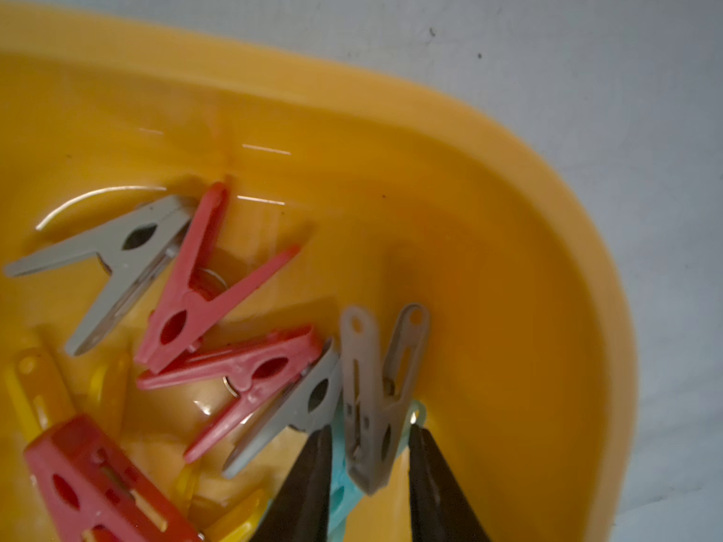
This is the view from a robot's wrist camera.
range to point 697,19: 10.1 centimetres
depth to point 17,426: 11.2 centimetres
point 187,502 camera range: 11.6 centimetres
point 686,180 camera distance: 11.0 centimetres
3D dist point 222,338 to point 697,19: 18.8 centimetres
